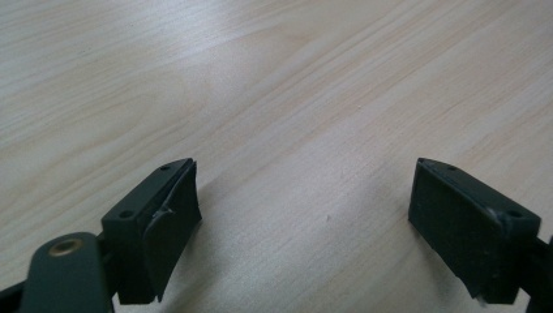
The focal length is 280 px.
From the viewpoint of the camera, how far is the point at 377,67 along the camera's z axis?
14.5 centimetres

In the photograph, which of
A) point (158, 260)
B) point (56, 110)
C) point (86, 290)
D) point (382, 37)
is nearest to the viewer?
point (86, 290)

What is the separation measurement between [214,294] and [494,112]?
14.6cm

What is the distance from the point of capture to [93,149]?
121mm

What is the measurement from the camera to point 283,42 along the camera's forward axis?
5.99 inches

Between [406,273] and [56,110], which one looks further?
[56,110]

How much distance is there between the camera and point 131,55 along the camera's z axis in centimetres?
14.7

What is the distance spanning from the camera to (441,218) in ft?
0.243

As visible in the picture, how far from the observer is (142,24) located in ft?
0.518

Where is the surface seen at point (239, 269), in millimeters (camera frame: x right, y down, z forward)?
(-13, 40, 101)

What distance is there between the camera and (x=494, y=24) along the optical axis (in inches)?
6.34

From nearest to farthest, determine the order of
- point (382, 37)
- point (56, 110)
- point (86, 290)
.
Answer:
point (86, 290) < point (56, 110) < point (382, 37)

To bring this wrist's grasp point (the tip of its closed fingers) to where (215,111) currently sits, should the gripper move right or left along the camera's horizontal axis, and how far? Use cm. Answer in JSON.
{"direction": "left", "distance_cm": 3.8}

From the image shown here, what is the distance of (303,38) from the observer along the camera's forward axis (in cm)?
15.4

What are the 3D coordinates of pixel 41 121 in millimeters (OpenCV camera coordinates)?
(-107, -16, 127)

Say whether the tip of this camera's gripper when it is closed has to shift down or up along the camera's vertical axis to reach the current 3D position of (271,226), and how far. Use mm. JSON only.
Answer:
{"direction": "down", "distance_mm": 19}

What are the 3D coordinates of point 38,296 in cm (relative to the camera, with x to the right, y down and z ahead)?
(-3.7, 2.2, 4.4)

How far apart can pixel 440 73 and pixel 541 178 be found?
6.4 centimetres

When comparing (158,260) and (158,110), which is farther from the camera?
(158,110)

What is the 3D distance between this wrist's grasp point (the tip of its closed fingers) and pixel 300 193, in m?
0.007

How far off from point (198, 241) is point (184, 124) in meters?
0.053

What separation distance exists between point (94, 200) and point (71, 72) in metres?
0.074

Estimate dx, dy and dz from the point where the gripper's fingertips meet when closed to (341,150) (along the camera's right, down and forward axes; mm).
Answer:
(18, -10, 10)

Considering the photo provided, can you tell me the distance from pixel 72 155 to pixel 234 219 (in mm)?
75

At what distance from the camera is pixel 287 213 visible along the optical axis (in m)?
0.111

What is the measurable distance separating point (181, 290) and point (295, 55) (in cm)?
11.9

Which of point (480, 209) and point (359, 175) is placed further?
point (359, 175)
